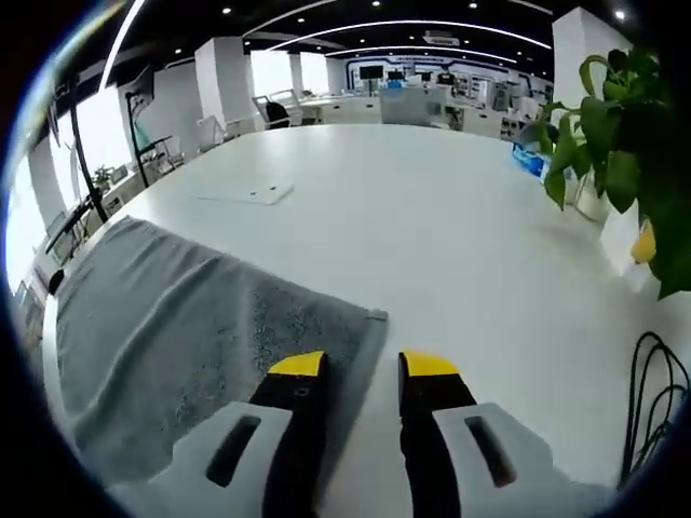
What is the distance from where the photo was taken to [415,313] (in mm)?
150

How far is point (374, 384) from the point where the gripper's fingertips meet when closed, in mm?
24

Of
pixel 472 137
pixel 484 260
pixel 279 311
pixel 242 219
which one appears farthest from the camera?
pixel 472 137

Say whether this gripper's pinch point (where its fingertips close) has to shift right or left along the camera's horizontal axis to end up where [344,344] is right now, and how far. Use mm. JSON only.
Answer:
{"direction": "left", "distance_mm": 19}

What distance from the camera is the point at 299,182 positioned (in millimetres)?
333

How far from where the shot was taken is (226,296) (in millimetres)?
169

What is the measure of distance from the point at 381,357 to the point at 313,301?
0.07 m

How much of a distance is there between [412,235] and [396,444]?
0.18 meters

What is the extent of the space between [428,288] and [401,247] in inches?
2.02

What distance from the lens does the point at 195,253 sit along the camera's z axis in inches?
8.55

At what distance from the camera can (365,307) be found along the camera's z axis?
15.8 centimetres

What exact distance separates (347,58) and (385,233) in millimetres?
6959

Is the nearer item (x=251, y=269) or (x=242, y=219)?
(x=251, y=269)

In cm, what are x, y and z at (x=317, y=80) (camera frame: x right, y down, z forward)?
(-110.1, -474.1, 496.6)

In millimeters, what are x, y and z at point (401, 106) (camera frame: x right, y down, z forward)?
(406, -1364, 1810)

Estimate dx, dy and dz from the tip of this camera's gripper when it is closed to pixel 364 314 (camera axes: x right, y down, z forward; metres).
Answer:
(-0.007, -0.012, 0.024)

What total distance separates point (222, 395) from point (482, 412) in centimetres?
14.2

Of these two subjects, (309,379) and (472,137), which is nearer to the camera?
(309,379)

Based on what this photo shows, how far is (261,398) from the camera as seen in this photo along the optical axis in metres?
0.06

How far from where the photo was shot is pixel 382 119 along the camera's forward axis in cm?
186.2

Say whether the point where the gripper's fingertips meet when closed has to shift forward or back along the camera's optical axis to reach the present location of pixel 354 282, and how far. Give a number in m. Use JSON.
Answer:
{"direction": "forward", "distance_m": 0.048}

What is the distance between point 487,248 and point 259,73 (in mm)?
5931

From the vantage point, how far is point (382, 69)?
418.4cm

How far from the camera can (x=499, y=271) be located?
0.564 feet

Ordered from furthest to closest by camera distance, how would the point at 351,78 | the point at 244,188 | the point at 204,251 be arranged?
the point at 351,78, the point at 244,188, the point at 204,251

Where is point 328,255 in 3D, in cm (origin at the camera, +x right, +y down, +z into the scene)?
(-2.6, 0.3, 20.2)

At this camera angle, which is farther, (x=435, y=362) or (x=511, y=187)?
(x=511, y=187)
